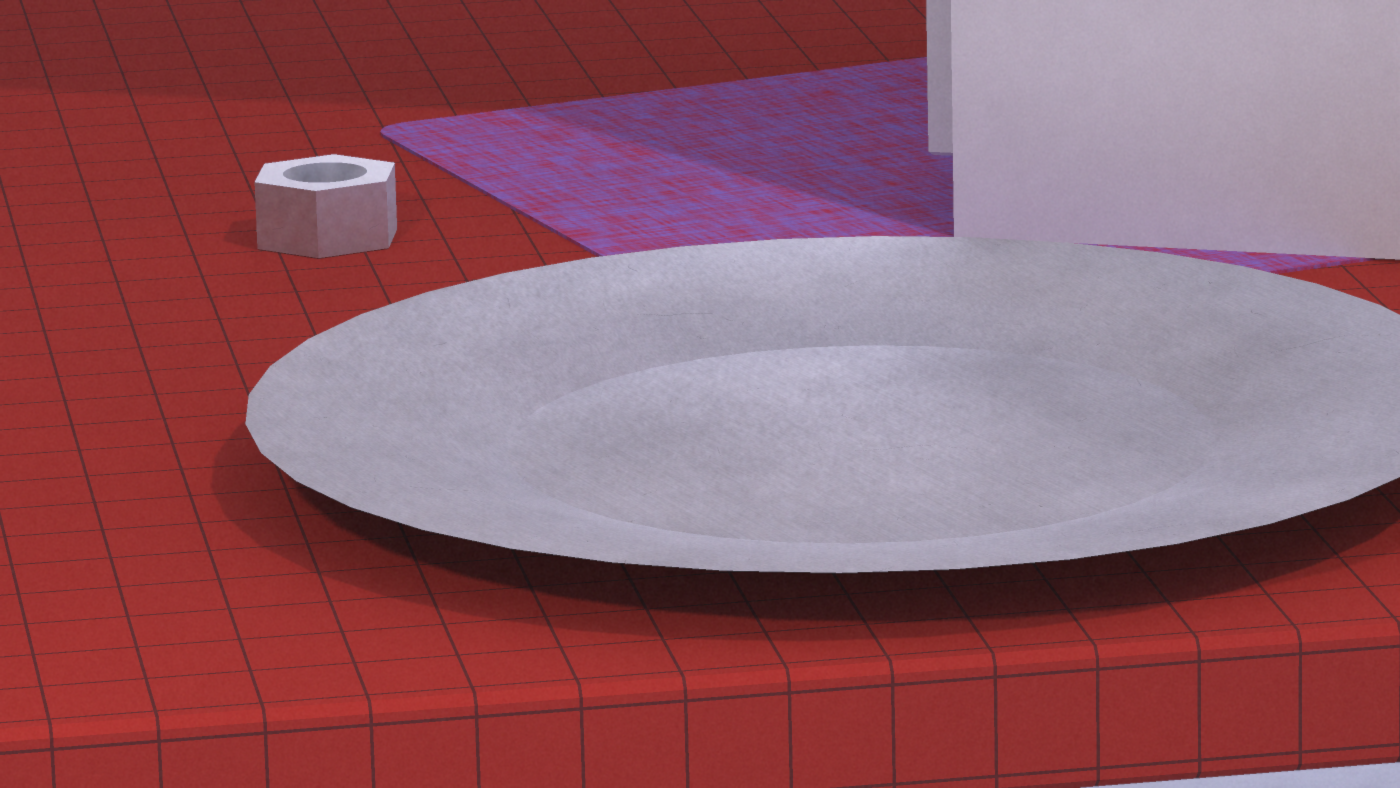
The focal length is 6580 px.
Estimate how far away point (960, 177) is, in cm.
158.5
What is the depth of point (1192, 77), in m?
1.56
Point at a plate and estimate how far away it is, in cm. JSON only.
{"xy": [846, 404], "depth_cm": 143.5}
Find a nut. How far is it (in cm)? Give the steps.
Pixel: (326, 206)
Endpoints: (256, 209), (395, 203)
Span in pixels = √((395 - 256)² + (209 - 203)²) = 139 px
True span ≈ 3.4 cm
Depth = focal length × true span / span in pixels = 6580 × 3.4 / 139 = 160.9 cm
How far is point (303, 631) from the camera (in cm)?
130.4
